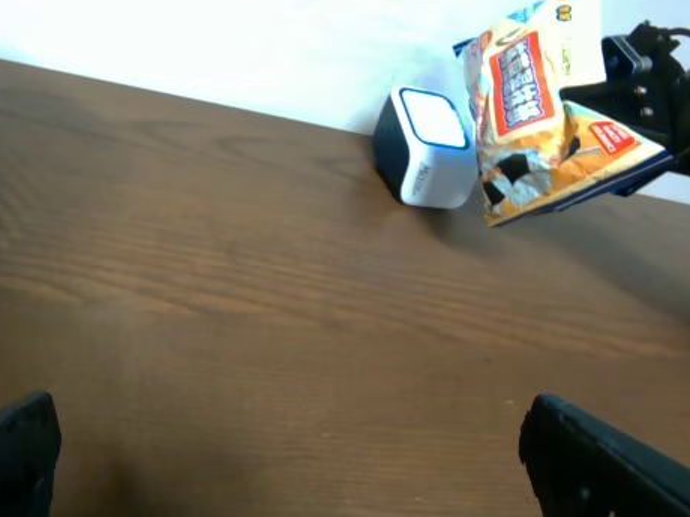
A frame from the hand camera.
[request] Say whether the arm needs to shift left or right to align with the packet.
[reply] right
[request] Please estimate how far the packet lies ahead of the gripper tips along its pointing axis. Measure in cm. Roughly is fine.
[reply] 29 cm
